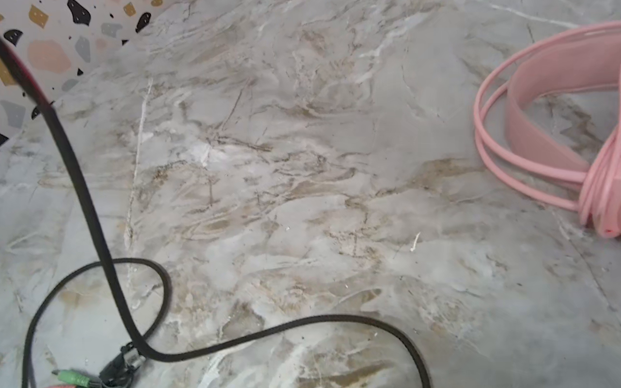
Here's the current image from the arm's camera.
What distance separates pixel (441, 249) from the camera, in m? Leave out the unit.
0.253
What's the camera depth reading for pixel (279, 173), in m? Leave out the unit.
0.340
How far does the camera sit from pixel (391, 75), in m? Leave out the unit.
0.387
What's the z-distance of pixel (501, 103) from the camera, in m? Leave out the unit.
0.327
Now find how far pixel (501, 103) is from pixel (279, 173). [m] Leave out the unit.
0.224
I'd like to know which is nearer the camera: pixel (265, 319) or pixel (161, 131).
pixel (265, 319)
Estimate the real-world distance between pixel (391, 75) and pixel (548, 245). [m] Leave out the unit.
0.233
